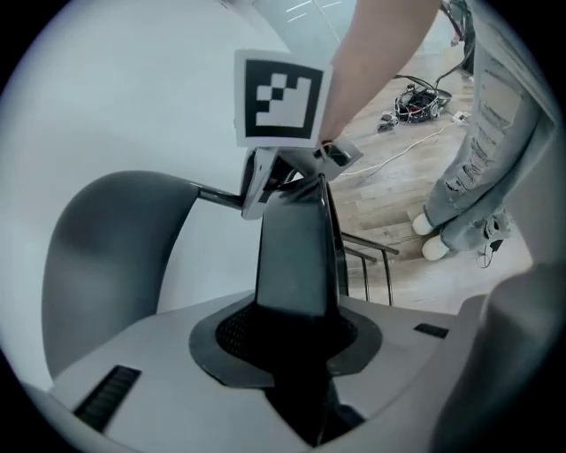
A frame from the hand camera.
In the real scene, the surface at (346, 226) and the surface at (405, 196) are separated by 38.7 cm, point to point.
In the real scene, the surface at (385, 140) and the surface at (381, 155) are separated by 18.0 cm, point to point.
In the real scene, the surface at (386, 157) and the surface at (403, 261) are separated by 68.7 cm, point to point.
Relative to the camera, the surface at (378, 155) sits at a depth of 75.9 cm.
